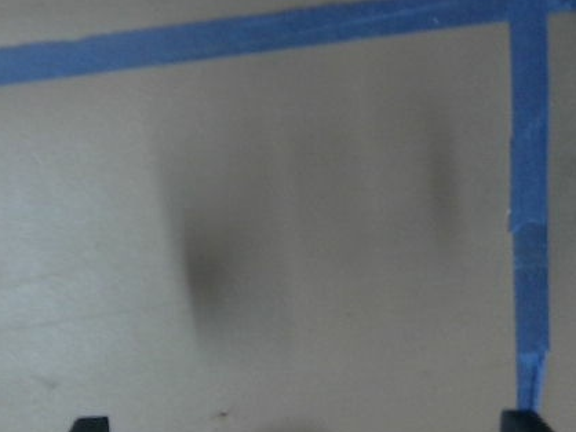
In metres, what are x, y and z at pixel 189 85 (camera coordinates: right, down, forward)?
(-0.026, -0.035, 0.169)

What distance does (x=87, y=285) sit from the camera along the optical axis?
181 millimetres

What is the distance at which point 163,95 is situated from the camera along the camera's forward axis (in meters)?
0.169

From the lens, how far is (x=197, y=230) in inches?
7.06

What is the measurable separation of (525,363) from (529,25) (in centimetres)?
9.8

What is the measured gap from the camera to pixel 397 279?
18.7 cm

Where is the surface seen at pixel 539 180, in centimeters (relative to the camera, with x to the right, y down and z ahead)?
(7.0, -1.0, 18.3)

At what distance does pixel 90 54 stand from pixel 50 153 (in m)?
0.029

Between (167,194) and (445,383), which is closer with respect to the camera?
(167,194)

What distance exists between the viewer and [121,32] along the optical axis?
165 mm

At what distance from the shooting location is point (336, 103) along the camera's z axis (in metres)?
0.174

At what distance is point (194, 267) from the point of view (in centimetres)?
18.2

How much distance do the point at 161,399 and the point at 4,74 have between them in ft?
0.339

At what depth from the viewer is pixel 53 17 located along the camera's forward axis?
6.39 inches

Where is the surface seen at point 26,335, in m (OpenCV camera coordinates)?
(-0.076, 0.035, 0.183)

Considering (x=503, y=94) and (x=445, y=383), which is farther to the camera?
(x=445, y=383)

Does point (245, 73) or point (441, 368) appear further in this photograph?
point (441, 368)

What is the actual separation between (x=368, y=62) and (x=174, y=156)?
2.29 inches

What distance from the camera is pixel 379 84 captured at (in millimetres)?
173

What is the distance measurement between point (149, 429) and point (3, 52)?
0.383ft

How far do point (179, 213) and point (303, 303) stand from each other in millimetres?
44
